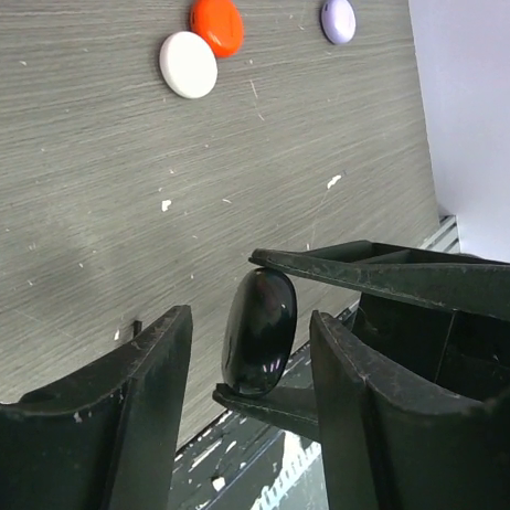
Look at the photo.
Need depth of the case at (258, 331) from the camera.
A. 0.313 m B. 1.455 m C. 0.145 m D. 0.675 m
C.
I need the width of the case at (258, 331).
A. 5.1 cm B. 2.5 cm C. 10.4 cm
B.
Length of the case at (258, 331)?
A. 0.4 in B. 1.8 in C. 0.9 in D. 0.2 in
B.
